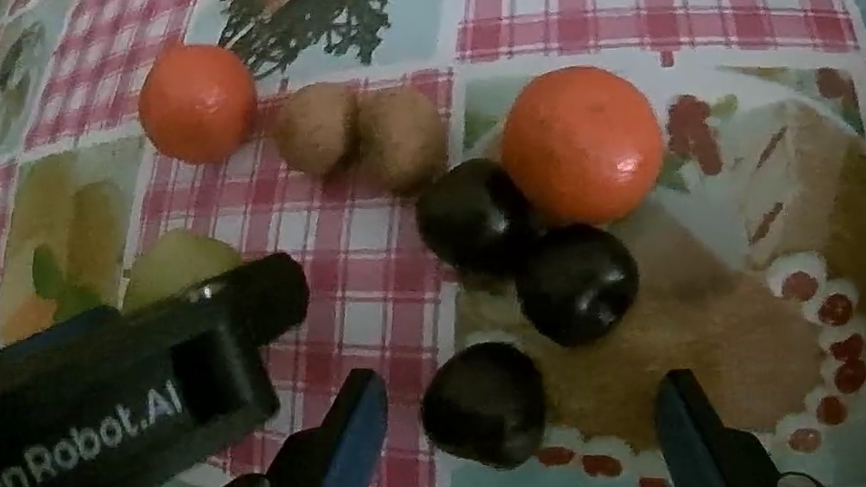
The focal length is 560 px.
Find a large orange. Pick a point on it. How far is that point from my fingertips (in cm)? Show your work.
Where the fingertips would meet: at (520, 391), depth ≈ 12.9 cm
Large orange: at (582, 135), depth ≈ 11.3 cm
Ahead = object depth − fingertip depth = 11.3 − 12.9 = -1.6 cm
Right of the fingertips ≈ 1.3 cm
Down from the fingertips ≈ -5.8 cm
Distance = √(ahead² + right² + down²) = √((-1.6)² + 1.3² + (-5.8)²) = 6.2 cm
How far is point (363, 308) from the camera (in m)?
0.145
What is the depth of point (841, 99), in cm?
13.3
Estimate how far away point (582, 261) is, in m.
0.117
